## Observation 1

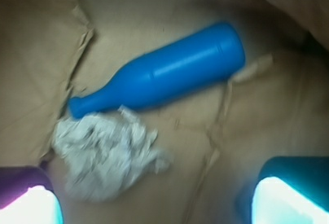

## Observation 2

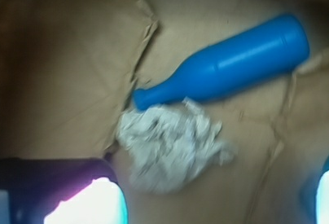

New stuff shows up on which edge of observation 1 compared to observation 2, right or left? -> right
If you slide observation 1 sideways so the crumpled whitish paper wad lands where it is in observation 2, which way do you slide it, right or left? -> right
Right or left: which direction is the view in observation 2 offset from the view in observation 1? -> left
